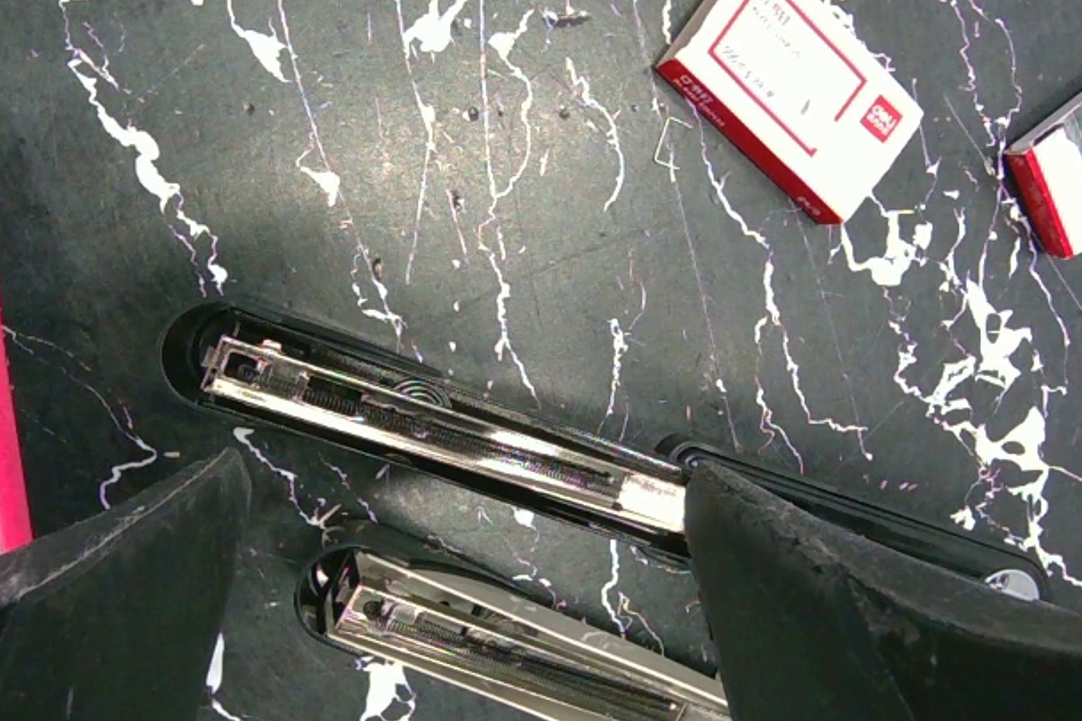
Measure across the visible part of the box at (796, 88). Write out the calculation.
Physical span ≈ 6.9 cm
Edge pixels: (704, 1), (883, 169)
Span in the image = √((883 − 704)² + (169 − 1)²) = 245 px
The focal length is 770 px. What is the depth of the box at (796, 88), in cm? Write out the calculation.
Depth = focal length × physical span ÷ span in the image = 770 × 6.9 ÷ 245 = 21.7 cm
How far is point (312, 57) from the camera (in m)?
0.19
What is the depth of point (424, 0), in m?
0.19
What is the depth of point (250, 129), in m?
0.19
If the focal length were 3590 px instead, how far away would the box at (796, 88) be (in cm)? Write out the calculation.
Depth = focal length × physical span ÷ span in the image = 3590 × 6.9 ÷ 245 = 101.1 cm
